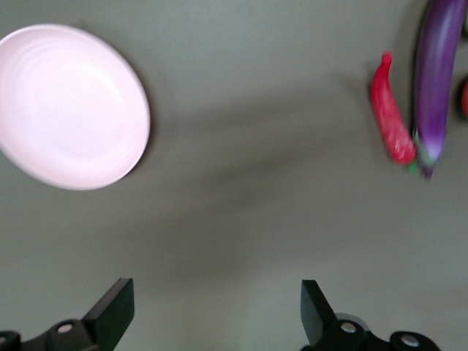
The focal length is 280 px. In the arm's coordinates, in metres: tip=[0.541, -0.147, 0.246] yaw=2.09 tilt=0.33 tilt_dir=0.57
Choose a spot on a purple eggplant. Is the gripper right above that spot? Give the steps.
Purple eggplant: at (442, 25)
Where the gripper would land: (224, 150)
Offset right in the image ≈ 0.250 m
Offset up in the image ≈ 0.147 m
Image right, in the arm's axes = (cos(yaw), sin(yaw)) = (cos(2.09), sin(2.09)) = (-0.496, 0.868)
Image up, in the arm's axes = (-sin(yaw), cos(yaw)) = (-0.868, -0.496)
Move = offset right × image right + offset up × image up = 0.250 × (-0.496, 0.868) + 0.147 × (-0.868, -0.496) = (-0.252, 0.144) m
Target = tip + move = (0.541, -0.147) + (-0.252, 0.144) = (0.289, -0.003) m
Distance to move = √((-0.252)² + 0.144²) = 0.290 m
Lined up (within 0.02 m)? 0.290 ≥ 0.02, so no
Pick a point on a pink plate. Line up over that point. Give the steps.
Pink plate: at (75, 111)
Where the gripper would land: (224, 150)
Offset right in the image ≈ -0.190 m
Offset up in the image ≈ 0.060 m
Image right, in the arm's axes = (cos(yaw), sin(yaw)) = (cos(2.09), sin(2.09)) = (-0.496, 0.868)
Image up, in the arm's axes = (-sin(yaw), cos(yaw)) = (-0.868, -0.496)
Move = offset right × image right + offset up × image up = -0.190 × (-0.496, 0.868) + 0.060 × (-0.868, -0.496) = (0.042, -0.195) m
Target = tip + move = (0.541, -0.147) + (0.042, -0.195) = (0.583, -0.342) m
Distance to move = √(0.042² + (-0.195)²) = 0.199 m
Lined up before the move (within 0.02 m)? 0.199 ≥ 0.02, so no
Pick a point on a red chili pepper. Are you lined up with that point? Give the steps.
Red chili pepper: at (395, 134)
Where the gripper would land: (224, 150)
Offset right in the image ≈ 0.230 m
Offset up in the image ≈ 0.021 m
Image right, in the arm's axes = (cos(yaw), sin(yaw)) = (cos(2.09), sin(2.09)) = (-0.496, 0.868)
Image up, in the arm's axes = (-sin(yaw), cos(yaw)) = (-0.868, -0.496)
Move = offset right × image right + offset up × image up = 0.230 × (-0.496, 0.868) + 0.021 × (-0.868, -0.496) = (-0.132, 0.189) m
Target = tip + move = (0.541, -0.147) + (-0.132, 0.189) = (0.409, 0.042) m
Distance to move = √((-0.132)² + 0.189²) = 0.231 m
Lined up (within 0.02 m)? 0.231 ≥ 0.02, so no
